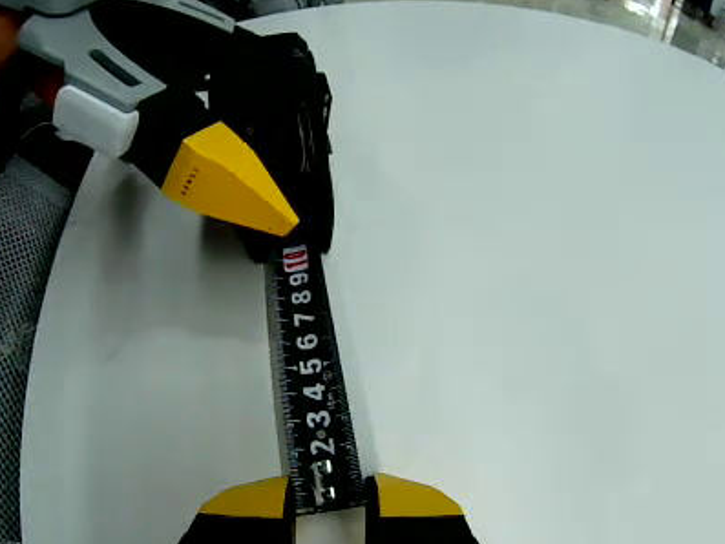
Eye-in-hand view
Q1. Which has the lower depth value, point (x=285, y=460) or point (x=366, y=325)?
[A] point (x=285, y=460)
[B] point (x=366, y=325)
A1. A

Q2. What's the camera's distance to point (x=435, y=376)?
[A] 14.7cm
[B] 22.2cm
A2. A

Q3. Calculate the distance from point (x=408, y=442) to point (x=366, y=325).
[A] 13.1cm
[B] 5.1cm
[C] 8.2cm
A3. B

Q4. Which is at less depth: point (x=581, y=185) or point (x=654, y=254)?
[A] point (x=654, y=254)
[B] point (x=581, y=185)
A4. A

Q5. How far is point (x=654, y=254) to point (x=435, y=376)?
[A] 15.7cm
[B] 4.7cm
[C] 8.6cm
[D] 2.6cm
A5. A

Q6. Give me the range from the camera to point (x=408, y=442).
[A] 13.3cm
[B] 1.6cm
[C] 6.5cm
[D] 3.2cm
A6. A

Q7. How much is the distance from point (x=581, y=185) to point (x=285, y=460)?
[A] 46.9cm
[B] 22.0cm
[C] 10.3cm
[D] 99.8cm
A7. B

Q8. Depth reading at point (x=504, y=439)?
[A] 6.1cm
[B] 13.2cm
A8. B

